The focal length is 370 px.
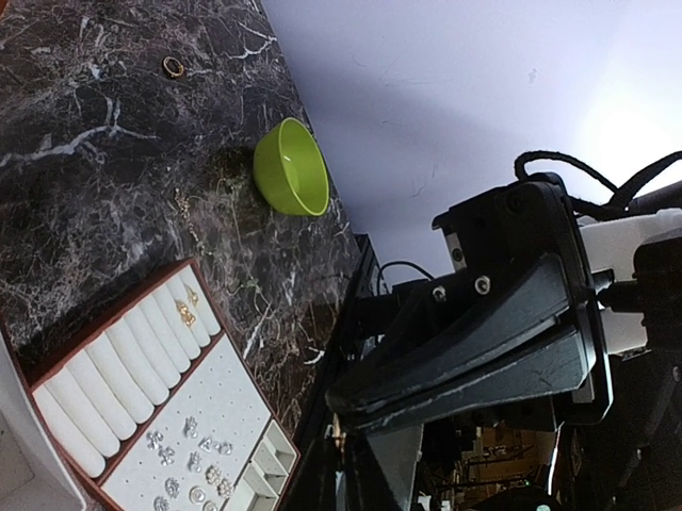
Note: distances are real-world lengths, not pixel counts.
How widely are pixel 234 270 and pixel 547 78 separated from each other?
0.586 m

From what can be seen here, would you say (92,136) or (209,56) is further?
(209,56)

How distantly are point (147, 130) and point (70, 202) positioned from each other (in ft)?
0.316

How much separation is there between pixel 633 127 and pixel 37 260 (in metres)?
0.822

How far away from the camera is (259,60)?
44.8 centimetres

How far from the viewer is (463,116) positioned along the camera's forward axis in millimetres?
578

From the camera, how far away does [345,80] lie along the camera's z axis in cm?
59.5

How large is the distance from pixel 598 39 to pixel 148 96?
68.0 cm

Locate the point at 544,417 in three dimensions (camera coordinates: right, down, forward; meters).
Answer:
(0.088, 0.066, 0.124)

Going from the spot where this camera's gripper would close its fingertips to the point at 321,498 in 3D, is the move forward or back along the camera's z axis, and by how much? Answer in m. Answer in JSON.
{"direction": "back", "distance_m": 0.031}

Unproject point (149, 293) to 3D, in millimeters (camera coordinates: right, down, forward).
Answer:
(-113, 22, 207)

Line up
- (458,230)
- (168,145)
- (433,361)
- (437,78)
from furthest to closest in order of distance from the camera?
(437,78)
(168,145)
(458,230)
(433,361)

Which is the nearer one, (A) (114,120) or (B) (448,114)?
(A) (114,120)

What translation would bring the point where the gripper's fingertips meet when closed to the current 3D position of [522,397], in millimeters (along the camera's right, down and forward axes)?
(54, -12, 1)

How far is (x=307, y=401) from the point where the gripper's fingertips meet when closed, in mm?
323

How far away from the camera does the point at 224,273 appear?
1.018 feet

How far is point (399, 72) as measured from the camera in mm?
569

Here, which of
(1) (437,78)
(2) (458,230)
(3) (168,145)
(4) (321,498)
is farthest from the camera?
(1) (437,78)

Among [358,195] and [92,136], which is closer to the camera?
[92,136]

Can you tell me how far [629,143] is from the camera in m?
0.500

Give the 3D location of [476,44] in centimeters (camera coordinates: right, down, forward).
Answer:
(24.3, -35.7, 51.0)

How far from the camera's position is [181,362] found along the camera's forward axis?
21.6cm

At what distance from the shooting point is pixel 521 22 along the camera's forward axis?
1.539ft

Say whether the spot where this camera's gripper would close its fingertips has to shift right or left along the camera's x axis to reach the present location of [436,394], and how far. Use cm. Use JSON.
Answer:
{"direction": "right", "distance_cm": 2.5}

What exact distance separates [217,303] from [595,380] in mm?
270

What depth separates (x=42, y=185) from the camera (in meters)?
0.162

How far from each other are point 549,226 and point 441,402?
6.7cm
